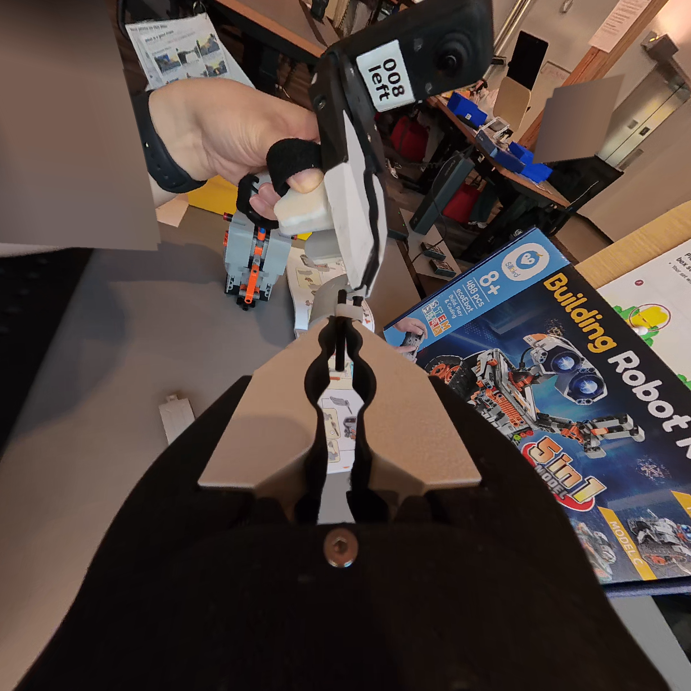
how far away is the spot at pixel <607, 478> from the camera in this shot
23.5 cm.
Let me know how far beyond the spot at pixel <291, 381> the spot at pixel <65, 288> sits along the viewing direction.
Roughly 19.6 cm.
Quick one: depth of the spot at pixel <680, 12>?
I'd say 374.7 cm.
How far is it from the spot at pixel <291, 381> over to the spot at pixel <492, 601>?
roughly 6.9 cm
